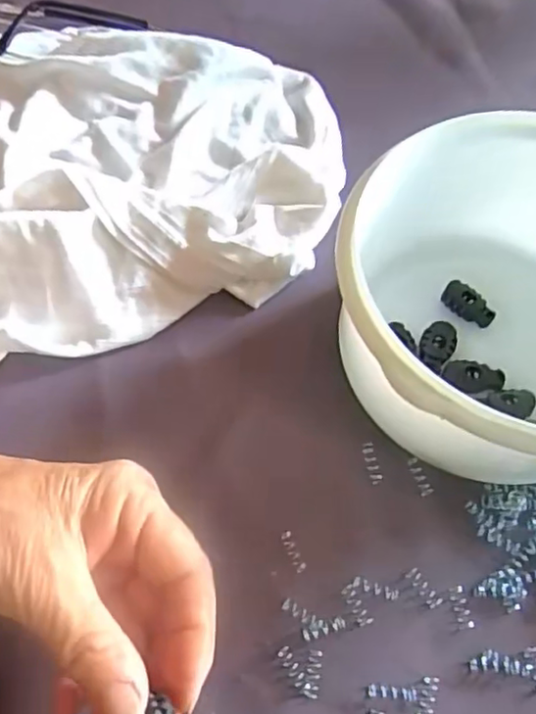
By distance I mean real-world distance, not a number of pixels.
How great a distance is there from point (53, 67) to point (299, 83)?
13.8 centimetres

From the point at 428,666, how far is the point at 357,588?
42mm

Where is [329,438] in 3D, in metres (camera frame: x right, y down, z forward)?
(0.029, 0.038, 0.287)

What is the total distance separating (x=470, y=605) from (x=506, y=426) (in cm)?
8.8

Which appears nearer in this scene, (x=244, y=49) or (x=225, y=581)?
(x=225, y=581)

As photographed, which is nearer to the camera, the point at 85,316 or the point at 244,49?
the point at 85,316

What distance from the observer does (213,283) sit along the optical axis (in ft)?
1.054

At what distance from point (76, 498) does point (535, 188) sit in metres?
0.259

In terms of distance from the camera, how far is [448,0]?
448mm

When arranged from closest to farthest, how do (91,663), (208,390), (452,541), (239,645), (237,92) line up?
(91,663) → (239,645) → (452,541) → (208,390) → (237,92)

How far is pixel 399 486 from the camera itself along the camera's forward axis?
0.282 metres

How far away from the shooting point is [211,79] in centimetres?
35.3

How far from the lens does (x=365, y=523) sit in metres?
0.271

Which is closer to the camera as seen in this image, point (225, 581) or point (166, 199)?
point (225, 581)

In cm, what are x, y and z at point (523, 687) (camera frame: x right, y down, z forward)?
(10.4, 13.4, 24.1)

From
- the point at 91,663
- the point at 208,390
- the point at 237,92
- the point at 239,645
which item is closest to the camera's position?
the point at 91,663

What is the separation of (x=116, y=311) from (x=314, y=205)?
4.45 inches

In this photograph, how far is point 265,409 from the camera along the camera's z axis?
29.3 cm

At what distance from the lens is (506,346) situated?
1.042 ft

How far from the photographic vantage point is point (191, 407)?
0.293 meters

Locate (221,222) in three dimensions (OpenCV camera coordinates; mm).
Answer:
(-23, -65, 315)

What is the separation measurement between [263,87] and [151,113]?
0.207ft

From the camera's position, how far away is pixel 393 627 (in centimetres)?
25.1
